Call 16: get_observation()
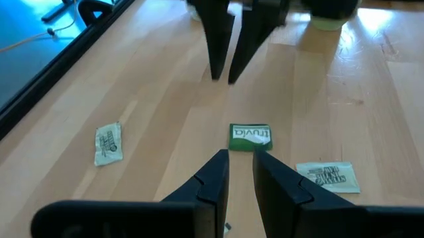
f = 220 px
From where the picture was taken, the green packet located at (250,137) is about 26.9 cm away.
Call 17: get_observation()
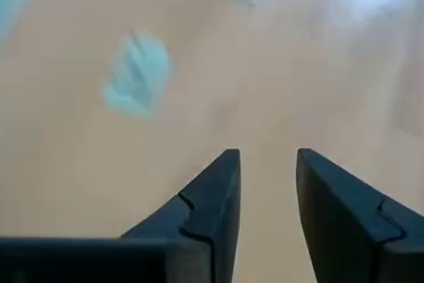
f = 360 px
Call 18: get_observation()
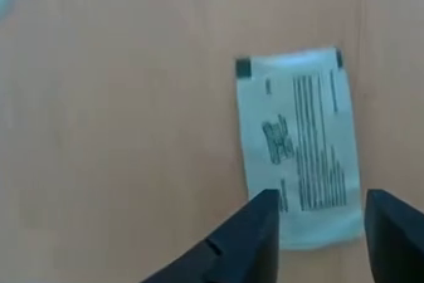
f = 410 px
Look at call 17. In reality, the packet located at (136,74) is 4.0 cm wide.
